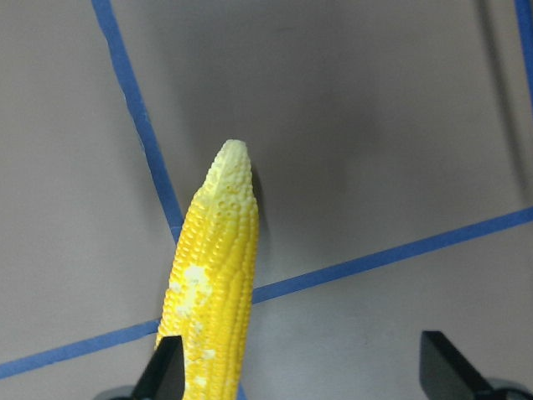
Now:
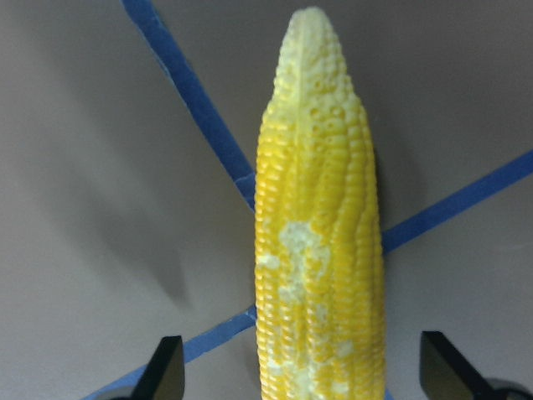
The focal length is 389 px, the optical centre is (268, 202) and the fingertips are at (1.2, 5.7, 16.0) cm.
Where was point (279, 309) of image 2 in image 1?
[173, 319]
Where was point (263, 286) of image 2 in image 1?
[167, 303]
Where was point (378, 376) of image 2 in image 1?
[229, 379]
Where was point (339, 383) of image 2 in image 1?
[200, 377]
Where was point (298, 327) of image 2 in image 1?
[182, 334]
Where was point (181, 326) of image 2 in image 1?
[107, 320]
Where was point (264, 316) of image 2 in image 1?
[164, 323]
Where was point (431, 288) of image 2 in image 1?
[289, 333]
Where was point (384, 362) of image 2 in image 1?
[237, 372]
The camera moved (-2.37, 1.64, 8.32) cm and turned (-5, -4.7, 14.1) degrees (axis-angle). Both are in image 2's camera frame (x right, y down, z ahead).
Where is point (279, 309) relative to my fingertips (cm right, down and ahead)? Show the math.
In image 1: (173, 319)
Lens distortion: small
Without the rotation = (173, 319) rotated by (5, 4.7, -14.1) degrees = (234, 297)
Disparity in x = 234 - 279 = -45 px
Pixels from centre = 234 - 268 = -34 px
Depth = (focal length * move right - pixels from centre * move ahead) / disparity = (389 * (-2.37) - (-34) * 8.32) / (-45) = (-921.93 - (-282.88)) / (-45) = -639.05 / (-45) = 14.2 cm
Right of the camera = (x - centre x) * depth / focal length = (279 - 268) * 14.2 / 389 = 0.4 cm
Down from the camera = (y - centre y) * depth / focal length = (309 - 202) * 14.2 / 389 = 3.9 cm
Offset = (right, down, depth) - fingertips = (0.4, 3.9, 14.2) - (1.2, 5.7, 16.0) = (-0.8, -1.8, -1.8) cm
Between the fingers? no
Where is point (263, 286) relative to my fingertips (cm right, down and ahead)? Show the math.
In image 1: (167, 303)
Lens distortion: small
Without the rotation = (167, 303) rotated by (5, 4.7, -14.1) degrees = (224, 283)
Disparity in x = 224 - 263 = -39 px
Pixels from centre = 224 - 268 = -44 px
Depth = (focal length * move right - pixels from centre * move ahead) / disparity = (389 * (-2.37) - (-44) * 8.32) / (-39) = (-921.93 - (-366.08)) / (-39) = -555.85 / (-39) = 14.3 cm
Right of the camera = (x - centre x) * depth / focal length = (263 - 268) * 14.3 / 389 = -0.2 cm
Down from the camera = (y - centre y) * depth / focal length = (286 - 202) * 14.3 / 389 = 3.1 cm
Offset = (right, down, depth) - fingertips = (-0.2, 3.1, 14.3) - (1.2, 5.7, 16.0) = (-1.4, -2.6, -1.7) cm
Between the fingers? no
